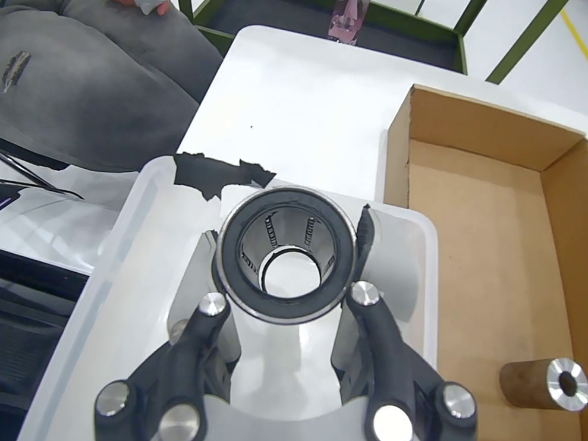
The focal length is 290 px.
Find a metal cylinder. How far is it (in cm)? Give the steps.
Location: (547, 383)
Edge pixels: (542, 359), (546, 408)
Size in pixels = √((546 − 542)² + (408 − 359)²) = 49 px
Actual size ≈ 3.6 cm
Depth = focal length × actual size ÷ size in pixels = 290 × 3.6 ÷ 49 = 21.3 cm
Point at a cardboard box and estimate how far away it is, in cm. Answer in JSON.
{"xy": [563, 248], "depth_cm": 29.4}
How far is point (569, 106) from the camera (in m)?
1.52
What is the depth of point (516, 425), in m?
0.23
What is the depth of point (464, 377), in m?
0.24
